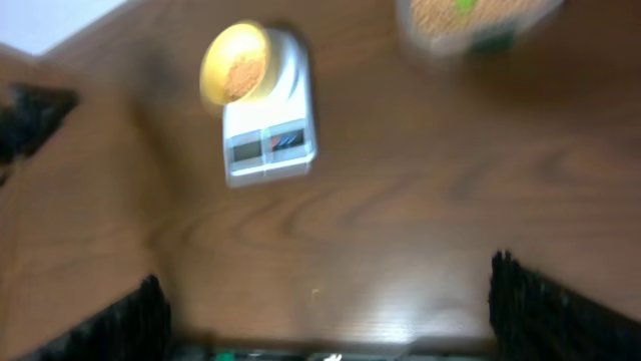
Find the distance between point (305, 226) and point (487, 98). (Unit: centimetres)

28.5 centimetres

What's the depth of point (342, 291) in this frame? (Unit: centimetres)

43.2 centimetres

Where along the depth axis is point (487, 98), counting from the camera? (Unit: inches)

15.1 inches

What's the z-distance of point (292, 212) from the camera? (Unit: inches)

19.0 inches

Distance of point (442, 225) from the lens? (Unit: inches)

15.2 inches

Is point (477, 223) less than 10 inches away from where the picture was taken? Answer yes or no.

No

